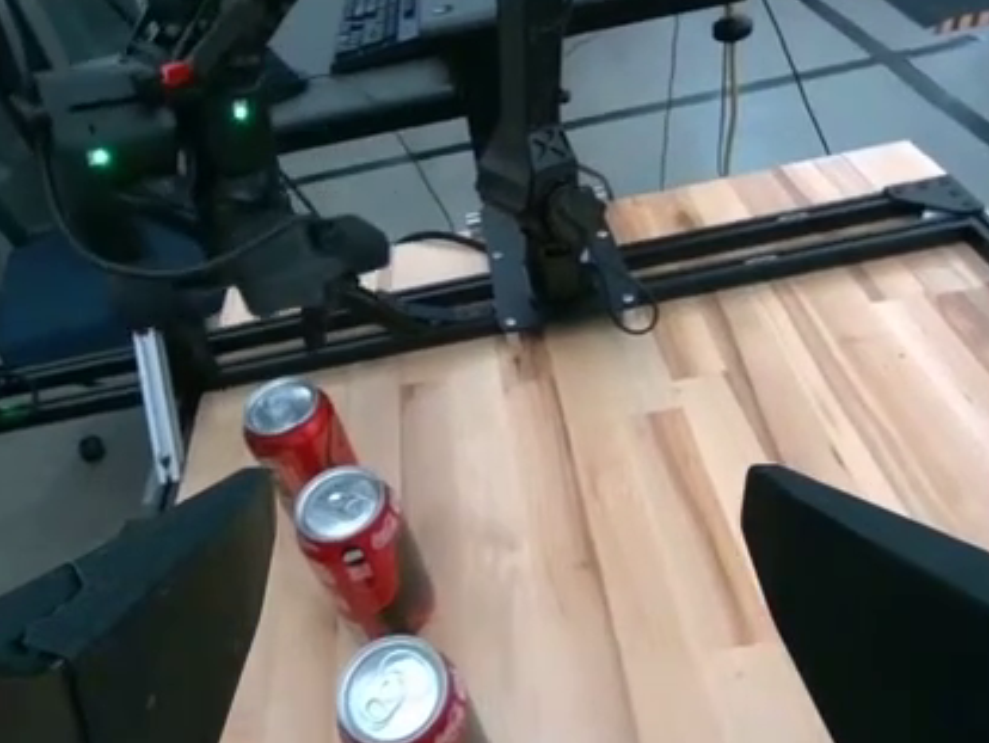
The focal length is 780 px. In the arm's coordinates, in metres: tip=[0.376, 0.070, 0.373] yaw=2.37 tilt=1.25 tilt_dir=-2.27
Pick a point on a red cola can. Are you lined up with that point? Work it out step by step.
Red cola can: pixel (295, 431)
Where the gripper would land if lowered vertically: below the picture
Gap right in the picture ≈ -0.169 m
Gap up in the picture ≈ 0.296 m
Picture right, in the arm's axes = (cos(yaw), sin(yaw)) = (cos(2.37), sin(2.37)) = (-0.717, 0.697)
Picture up, in the arm's axes = (-sin(yaw), cos(yaw)) = (-0.697, -0.717)
Move = gap right · picture right + gap up · picture up = -0.169 · (-0.717, 0.697) + 0.296 · (-0.697, -0.717) = (-0.085, -0.330) m
New position = tip + move = (0.376, 0.070) + (-0.085, -0.330) = (0.291, -0.260) m
Length of the move = √((-0.085)² + (-0.330)²) = 0.341 m
Lined up (within 0.02 m)? 0.341 ≥ 0.02, so no
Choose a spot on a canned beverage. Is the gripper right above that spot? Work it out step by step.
Canned beverage: pixel (412, 729)
Where the gripper would land if lowered vertically: below the picture
Gap right in the picture ≈ -0.081 m
Gap up in the picture ≈ 0.091 m
Picture right, in the arm's axes = (cos(yaw), sin(yaw)) = (cos(2.37), sin(2.37)) = (-0.717, 0.697)
Picture up, in the arm's axes = (-sin(yaw), cos(yaw)) = (-0.697, -0.717)
Move = gap right · picture right + gap up · picture up = -0.081 · (-0.717, 0.697) + 0.091 · (-0.697, -0.717) = (-0.005, -0.122) m
New position = tip + move = (0.376, 0.070) + (-0.005, -0.122) = (0.371, -0.052) m
Length of the move = √((-0.005)² + (-0.122)²) = 0.122 m
Lined up (within 0.02 m)? 0.122 ≥ 0.02, so no
